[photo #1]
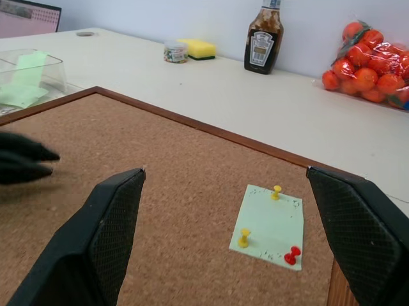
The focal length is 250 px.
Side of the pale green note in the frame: right.
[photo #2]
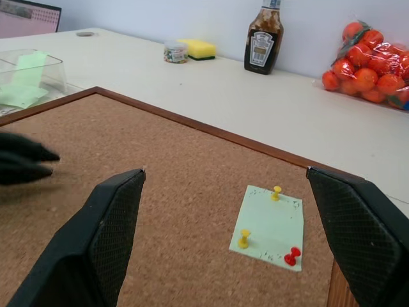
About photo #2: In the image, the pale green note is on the right.
